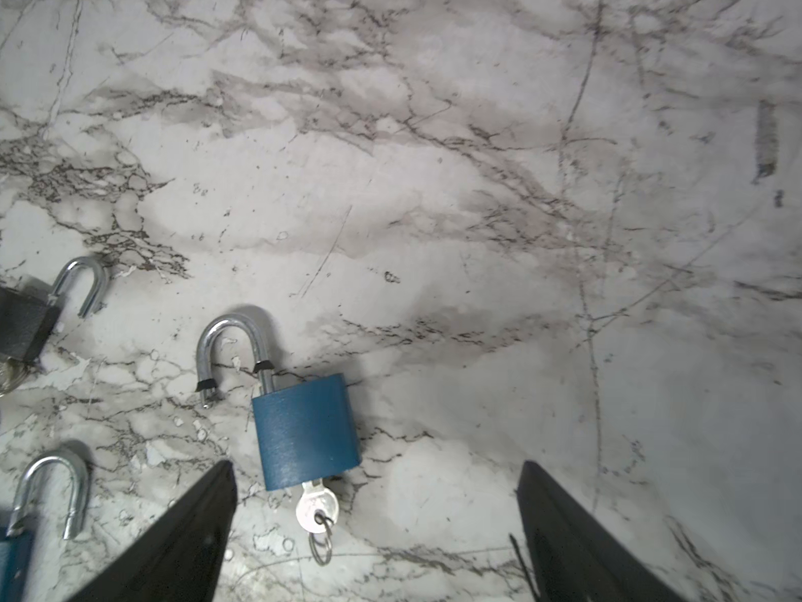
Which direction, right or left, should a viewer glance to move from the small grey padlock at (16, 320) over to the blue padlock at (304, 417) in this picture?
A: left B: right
B
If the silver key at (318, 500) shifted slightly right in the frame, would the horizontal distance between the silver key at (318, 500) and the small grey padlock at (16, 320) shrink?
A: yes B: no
B
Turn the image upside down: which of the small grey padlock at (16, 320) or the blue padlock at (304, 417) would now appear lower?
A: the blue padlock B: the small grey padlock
B
